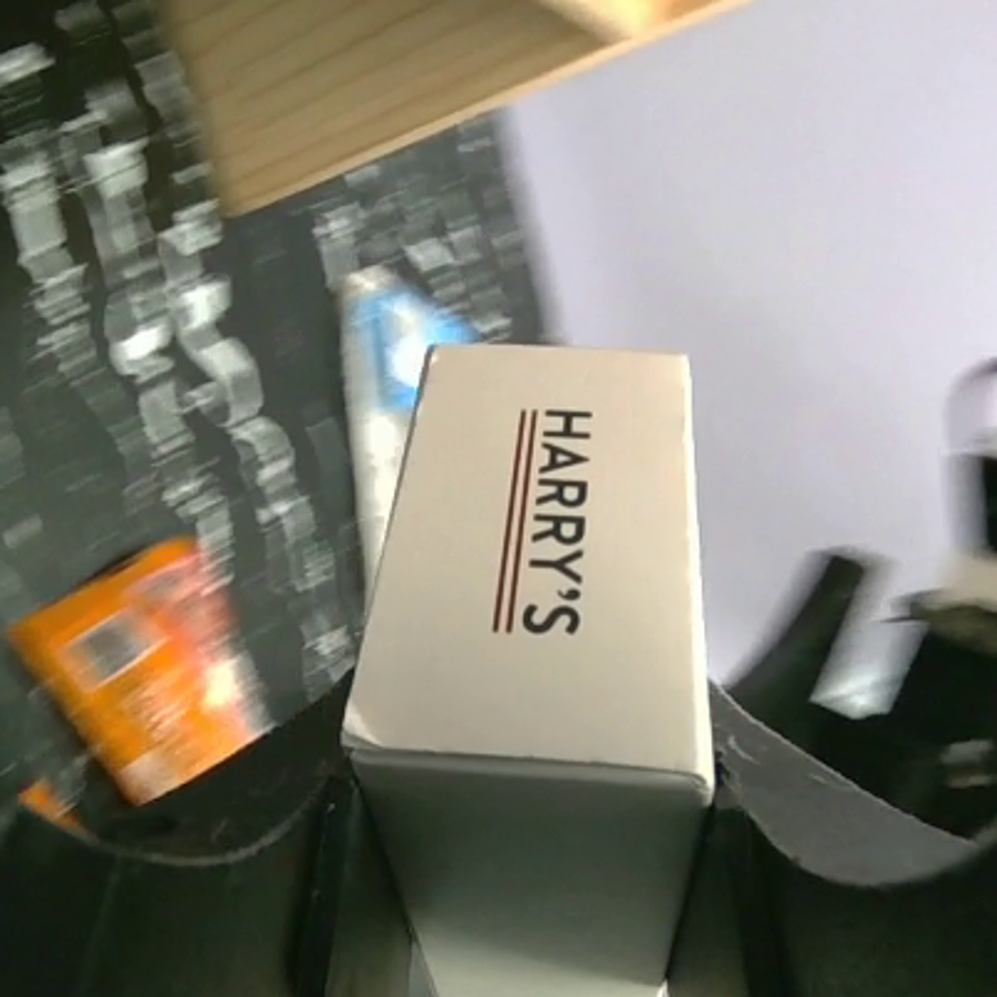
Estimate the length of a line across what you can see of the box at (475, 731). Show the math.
Actual span: about 3.2 cm
Edges: (345, 731), (710, 731)
Apparent span = 710 - 345 = 365 px
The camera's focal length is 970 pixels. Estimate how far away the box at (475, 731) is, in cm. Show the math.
Distance = focal length * actual span / apparent span = 970 * 3.2 / 365 = 8.5 cm
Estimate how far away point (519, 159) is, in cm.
79.1
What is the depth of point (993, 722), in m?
0.295
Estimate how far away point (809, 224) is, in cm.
73.8
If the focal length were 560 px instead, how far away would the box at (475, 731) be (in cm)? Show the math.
Distance = focal length * actual span / apparent span = 560 * 3.2 / 365 = 4.9 cm
